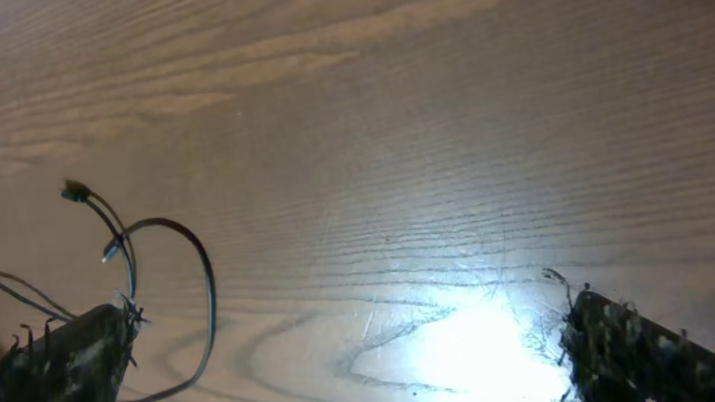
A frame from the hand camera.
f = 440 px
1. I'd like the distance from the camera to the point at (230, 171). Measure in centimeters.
34.4
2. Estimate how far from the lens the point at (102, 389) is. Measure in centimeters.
8.5
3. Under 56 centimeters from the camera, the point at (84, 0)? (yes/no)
Yes.
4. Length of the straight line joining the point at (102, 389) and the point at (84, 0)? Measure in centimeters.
40.2
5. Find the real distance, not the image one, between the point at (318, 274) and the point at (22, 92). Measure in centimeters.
36.0
